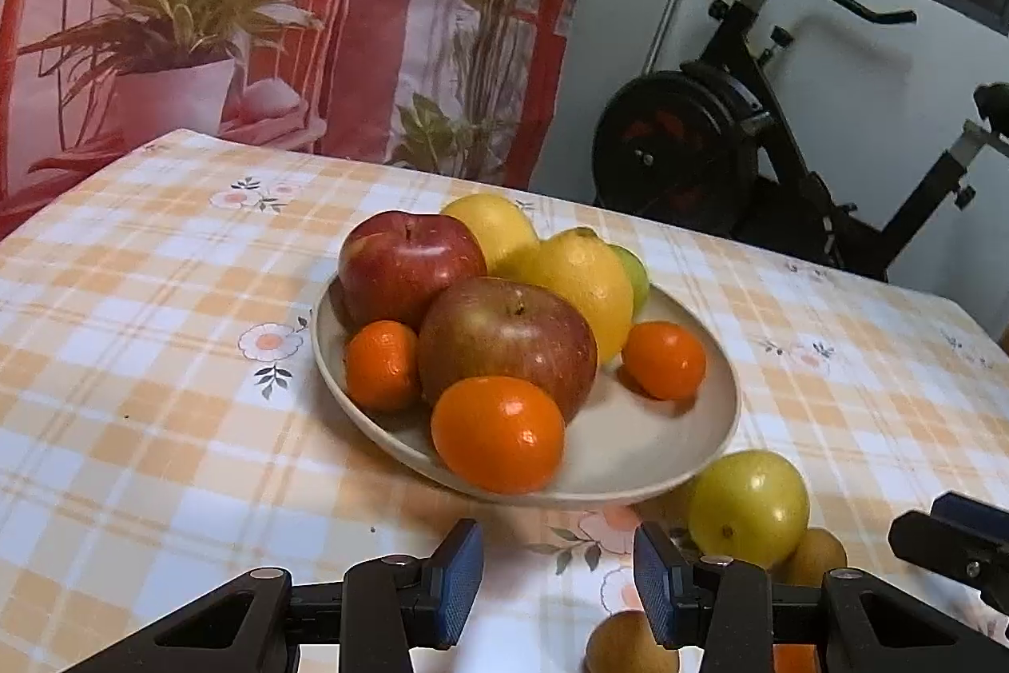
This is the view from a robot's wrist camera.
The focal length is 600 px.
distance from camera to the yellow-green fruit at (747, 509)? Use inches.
The camera is 7.8 inches from the yellow-green fruit at (747, 509).

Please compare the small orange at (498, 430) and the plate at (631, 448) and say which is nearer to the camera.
That's the small orange.

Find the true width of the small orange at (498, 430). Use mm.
It measures about 39 millimeters.

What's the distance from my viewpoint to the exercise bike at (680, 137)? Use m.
That's 1.314 meters.

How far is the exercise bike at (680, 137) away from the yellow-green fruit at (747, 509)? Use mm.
Just about 1311 millimeters.

